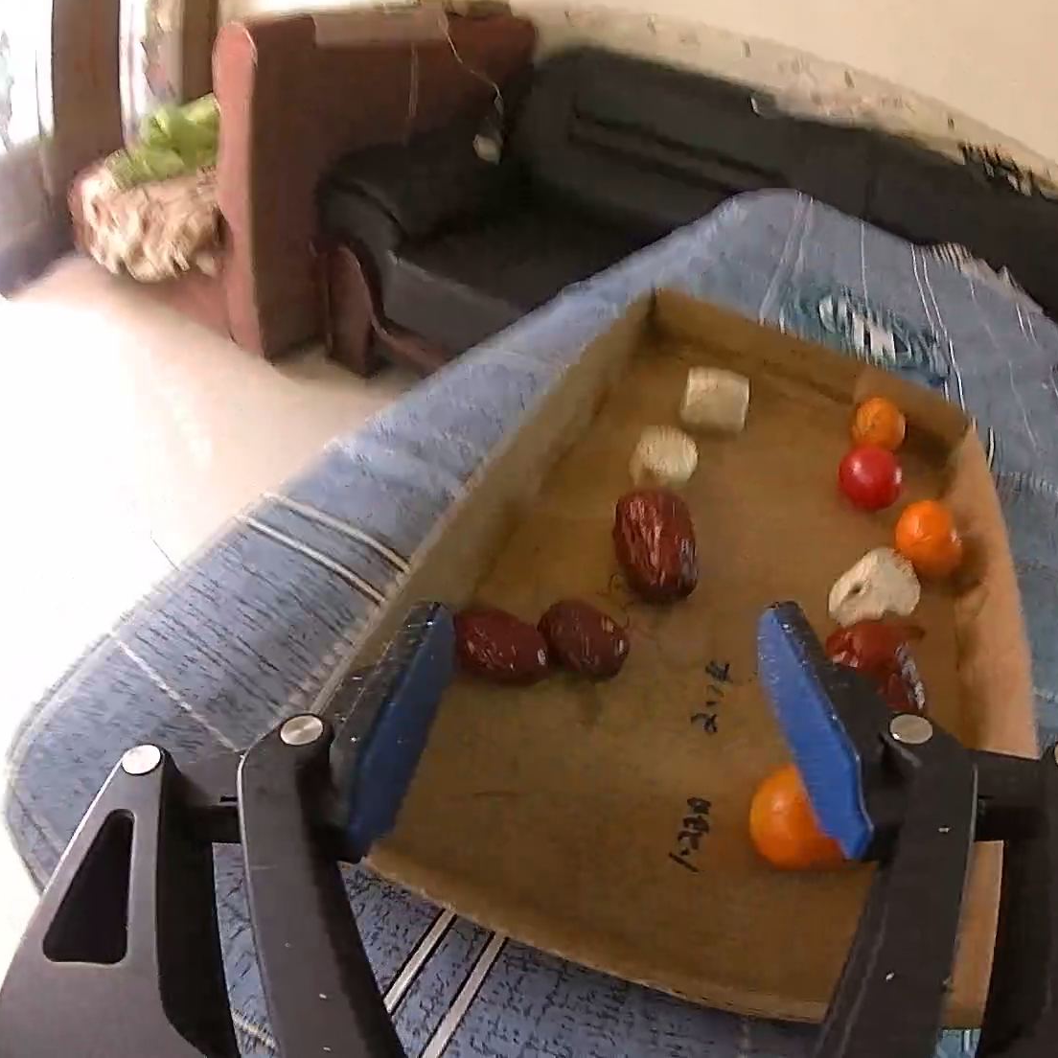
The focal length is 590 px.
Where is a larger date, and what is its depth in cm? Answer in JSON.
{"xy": [656, 544], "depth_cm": 19.7}
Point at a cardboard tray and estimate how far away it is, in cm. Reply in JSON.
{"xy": [572, 809], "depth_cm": 14.5}
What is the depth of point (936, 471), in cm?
30.1
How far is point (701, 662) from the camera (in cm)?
18.8
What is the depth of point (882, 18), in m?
1.095
